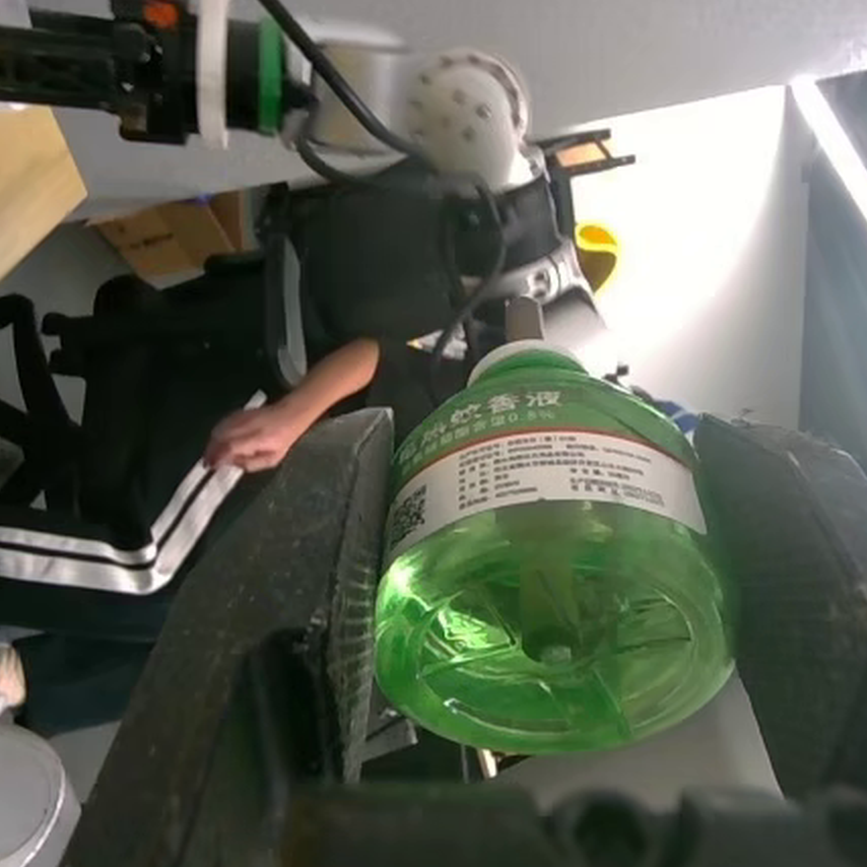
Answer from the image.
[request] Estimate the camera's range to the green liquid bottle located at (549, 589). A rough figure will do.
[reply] Maybe 8 centimeters.
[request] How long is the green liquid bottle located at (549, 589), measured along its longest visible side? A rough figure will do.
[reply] Roughly 5 centimeters.
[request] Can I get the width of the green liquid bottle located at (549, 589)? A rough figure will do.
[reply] It's about 3 centimeters across.
